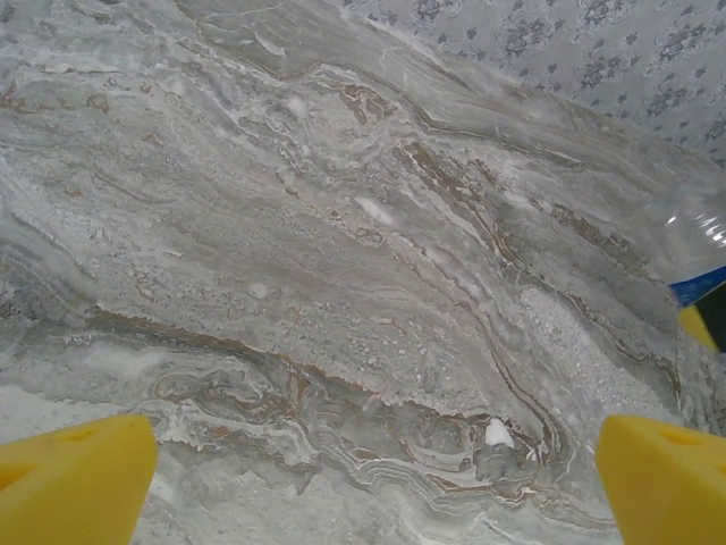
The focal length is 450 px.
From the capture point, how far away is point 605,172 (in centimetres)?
50.0

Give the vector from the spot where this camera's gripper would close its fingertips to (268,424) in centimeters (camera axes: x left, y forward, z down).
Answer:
(5.5, 14.6, 4.6)

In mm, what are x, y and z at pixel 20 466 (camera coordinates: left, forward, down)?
(55, 70, 31)

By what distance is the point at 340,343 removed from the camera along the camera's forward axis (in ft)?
0.910

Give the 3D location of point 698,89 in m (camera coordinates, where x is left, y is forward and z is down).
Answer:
(-0.425, 0.567, -0.237)

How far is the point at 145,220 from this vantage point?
0.873ft

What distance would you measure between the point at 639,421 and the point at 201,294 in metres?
0.230

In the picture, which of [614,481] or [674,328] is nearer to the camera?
[614,481]

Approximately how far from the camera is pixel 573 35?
505 millimetres

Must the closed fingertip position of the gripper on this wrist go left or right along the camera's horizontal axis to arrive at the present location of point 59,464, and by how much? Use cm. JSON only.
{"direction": "left", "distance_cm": 4.9}

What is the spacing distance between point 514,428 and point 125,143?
0.316 metres

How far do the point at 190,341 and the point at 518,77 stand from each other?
1.578 feet

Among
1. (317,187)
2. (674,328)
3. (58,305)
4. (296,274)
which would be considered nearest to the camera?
(58,305)

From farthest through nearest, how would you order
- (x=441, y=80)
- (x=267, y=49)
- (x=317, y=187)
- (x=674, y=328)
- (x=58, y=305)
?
(x=441, y=80) > (x=674, y=328) > (x=267, y=49) > (x=317, y=187) > (x=58, y=305)

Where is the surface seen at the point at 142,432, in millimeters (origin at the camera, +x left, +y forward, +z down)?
(46, 90, 32)

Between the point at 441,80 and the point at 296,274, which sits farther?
the point at 441,80

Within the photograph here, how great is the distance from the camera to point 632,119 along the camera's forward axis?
0.607m

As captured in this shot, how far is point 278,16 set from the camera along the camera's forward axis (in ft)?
1.340

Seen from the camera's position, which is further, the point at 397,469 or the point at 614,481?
the point at 397,469

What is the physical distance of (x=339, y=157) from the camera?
353mm

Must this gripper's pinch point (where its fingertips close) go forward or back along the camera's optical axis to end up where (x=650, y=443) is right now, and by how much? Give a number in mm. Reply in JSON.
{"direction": "back", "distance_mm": 17}

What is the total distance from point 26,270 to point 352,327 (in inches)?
7.09

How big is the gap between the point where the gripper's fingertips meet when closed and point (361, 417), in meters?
0.174

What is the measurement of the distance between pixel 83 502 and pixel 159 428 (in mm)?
161

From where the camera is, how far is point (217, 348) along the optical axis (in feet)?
0.812

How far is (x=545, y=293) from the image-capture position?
369mm

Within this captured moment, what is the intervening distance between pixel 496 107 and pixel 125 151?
1.201ft
